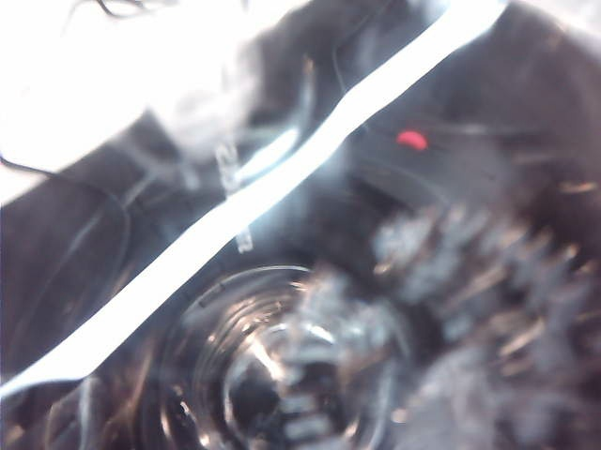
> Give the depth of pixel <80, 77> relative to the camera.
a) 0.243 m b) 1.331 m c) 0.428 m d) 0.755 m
a
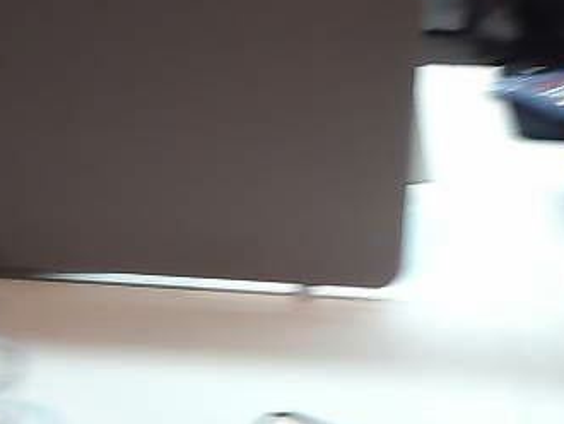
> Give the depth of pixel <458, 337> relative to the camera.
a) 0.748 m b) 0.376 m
a
